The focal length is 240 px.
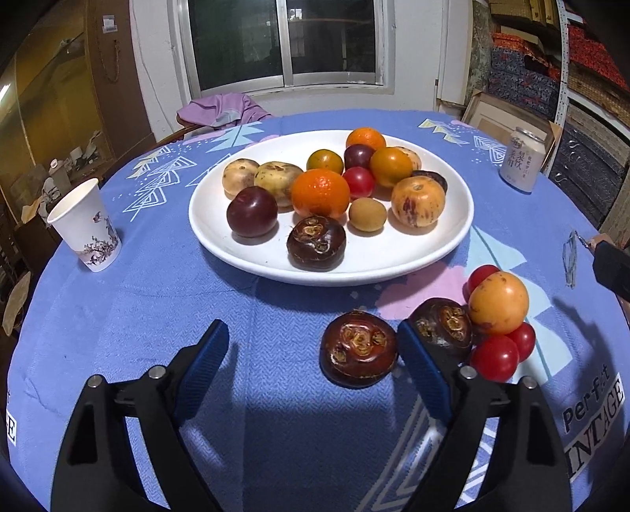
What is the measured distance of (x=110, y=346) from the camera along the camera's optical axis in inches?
5.11

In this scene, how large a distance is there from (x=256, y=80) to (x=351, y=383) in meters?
1.478

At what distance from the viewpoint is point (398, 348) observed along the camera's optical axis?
111mm

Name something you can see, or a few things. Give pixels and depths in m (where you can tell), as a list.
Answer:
- white plate (221, 240)
- blue cloth (138, 323): 0.146 m
- dark plum (252, 212): 0.166 m

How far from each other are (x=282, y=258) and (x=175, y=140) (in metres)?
1.047

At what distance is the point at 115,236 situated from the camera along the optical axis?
20.2cm

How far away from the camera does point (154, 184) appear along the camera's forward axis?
0.313 meters

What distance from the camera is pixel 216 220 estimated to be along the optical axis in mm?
198

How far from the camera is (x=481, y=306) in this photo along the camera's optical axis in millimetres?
111

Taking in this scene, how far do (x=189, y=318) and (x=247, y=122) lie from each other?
0.927m

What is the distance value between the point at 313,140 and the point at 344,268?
209 millimetres

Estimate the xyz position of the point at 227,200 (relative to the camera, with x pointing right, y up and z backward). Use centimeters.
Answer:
(-8.4, 6.0, -22.9)

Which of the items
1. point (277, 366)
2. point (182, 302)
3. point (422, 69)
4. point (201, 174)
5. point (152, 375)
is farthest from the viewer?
point (422, 69)

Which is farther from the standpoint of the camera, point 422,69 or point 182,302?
point 422,69

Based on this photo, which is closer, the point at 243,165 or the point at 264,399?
the point at 264,399

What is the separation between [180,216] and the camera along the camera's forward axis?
0.783 ft

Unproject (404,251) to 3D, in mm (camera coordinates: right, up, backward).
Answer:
(70, 6, -171)

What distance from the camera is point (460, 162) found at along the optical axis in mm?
304
